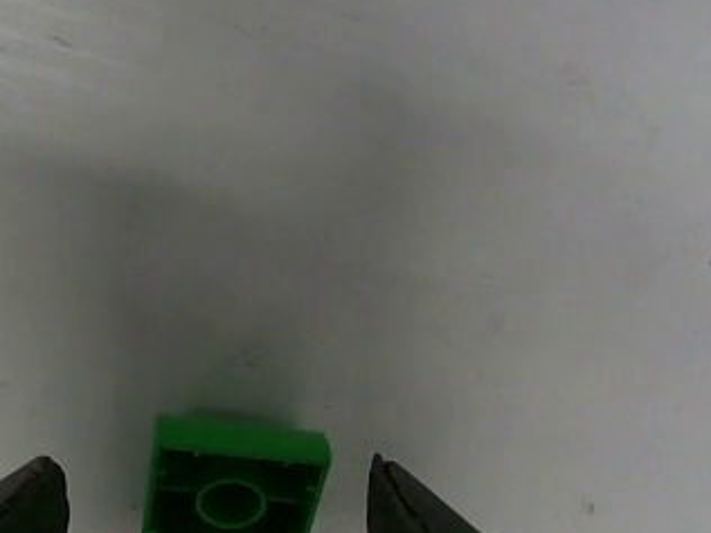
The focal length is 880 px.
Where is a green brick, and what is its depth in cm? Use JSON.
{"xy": [235, 491], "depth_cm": 16.8}
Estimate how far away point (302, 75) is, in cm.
13.4
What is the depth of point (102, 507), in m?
0.195
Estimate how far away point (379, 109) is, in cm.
13.8
